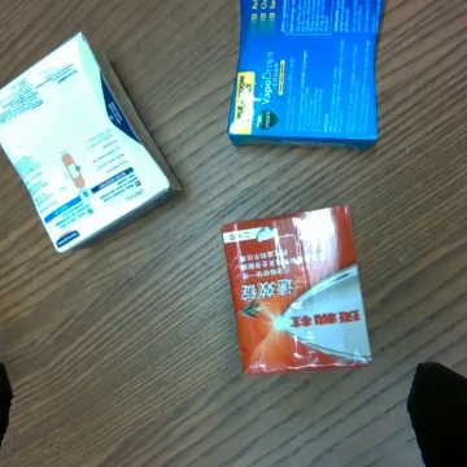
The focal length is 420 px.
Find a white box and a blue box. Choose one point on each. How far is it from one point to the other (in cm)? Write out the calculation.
White box: at (65, 122), depth ≈ 25.3 cm
Blue box: at (304, 103), depth ≈ 23.1 cm
Offset across the image ≈ 13.9 cm
Depth offset = 25.3 - 23.1 = 2.2 cm
Total distance = √(offset across the image² + depth offset²) = √(13.9² + 2.2²) = 14.1 cm
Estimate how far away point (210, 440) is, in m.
0.271
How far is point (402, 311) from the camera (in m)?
0.249
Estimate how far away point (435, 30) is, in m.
0.246
